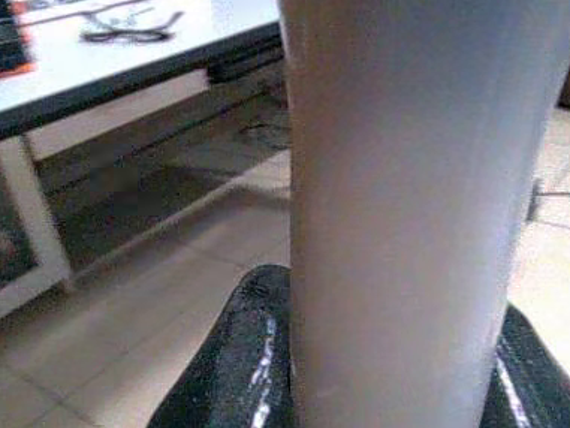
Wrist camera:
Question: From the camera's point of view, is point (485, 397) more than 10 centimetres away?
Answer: No

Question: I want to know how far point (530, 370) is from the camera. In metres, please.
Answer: Maybe 0.062 metres.

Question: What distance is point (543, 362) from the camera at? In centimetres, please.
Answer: Maybe 6.4 centimetres.

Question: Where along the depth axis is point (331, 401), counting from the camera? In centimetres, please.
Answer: 6.0 centimetres.

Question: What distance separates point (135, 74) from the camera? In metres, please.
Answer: Somewhere near 0.627 metres.

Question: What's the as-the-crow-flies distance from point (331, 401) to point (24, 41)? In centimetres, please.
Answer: About 66.8 centimetres, straight-line.

